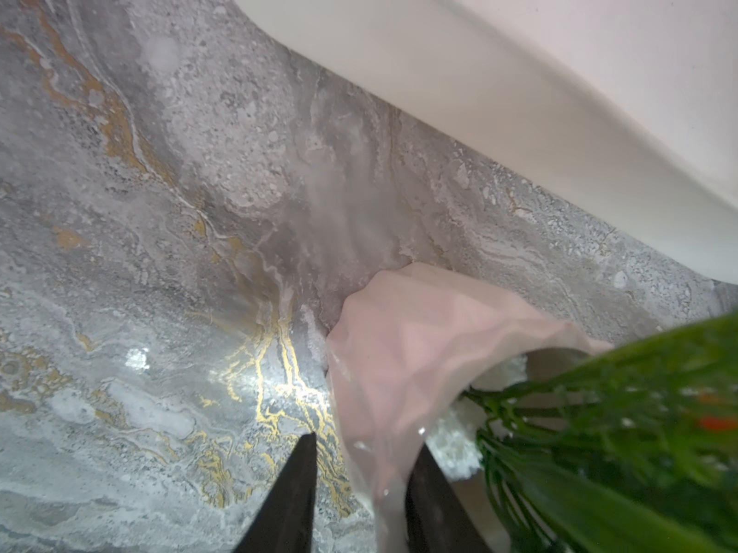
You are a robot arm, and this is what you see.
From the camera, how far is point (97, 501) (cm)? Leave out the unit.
13.5

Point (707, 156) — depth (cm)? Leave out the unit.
19.0

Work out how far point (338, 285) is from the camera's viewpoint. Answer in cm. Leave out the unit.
14.7

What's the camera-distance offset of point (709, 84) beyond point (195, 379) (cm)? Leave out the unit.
4.3

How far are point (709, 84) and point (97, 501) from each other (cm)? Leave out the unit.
37.4

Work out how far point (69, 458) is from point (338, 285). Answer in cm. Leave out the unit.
13.3

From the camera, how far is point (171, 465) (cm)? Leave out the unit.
14.1

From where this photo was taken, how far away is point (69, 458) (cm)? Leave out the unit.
12.9

